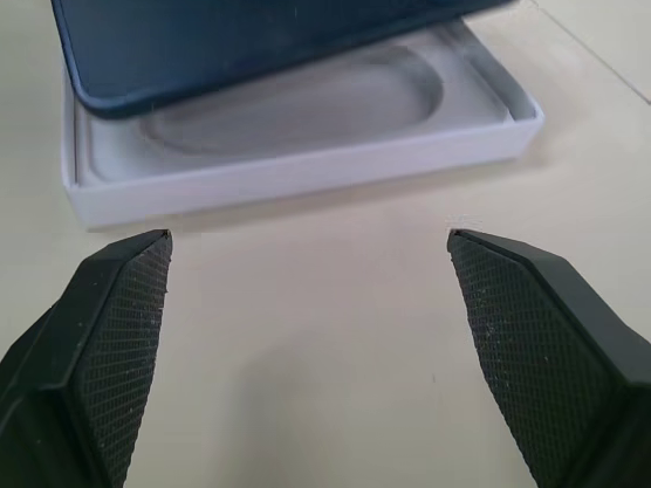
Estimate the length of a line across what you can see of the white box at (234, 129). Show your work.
Real size ~ 19.5 cm
Endpoints: (62, 158), (517, 83)
Size in the image = sqrt((517 - 62)**2 + (158 - 83)**2) = 461 px
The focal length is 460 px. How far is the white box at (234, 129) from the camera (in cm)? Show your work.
Distance from the camera = focal length * real size / size in the image = 460 * 19.5 / 461 = 19.5 cm
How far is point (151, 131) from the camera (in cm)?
20.3
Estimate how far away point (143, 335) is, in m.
0.081
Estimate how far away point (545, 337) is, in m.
0.068
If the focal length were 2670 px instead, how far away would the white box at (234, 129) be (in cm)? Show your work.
Distance from the camera = focal length * real size / size in the image = 2670 * 19.5 / 461 = 112.9 cm
